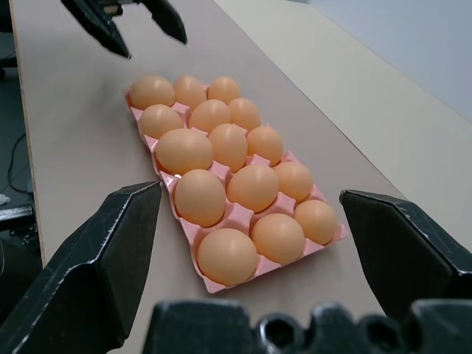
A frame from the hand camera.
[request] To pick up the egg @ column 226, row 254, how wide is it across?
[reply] 1.6 in
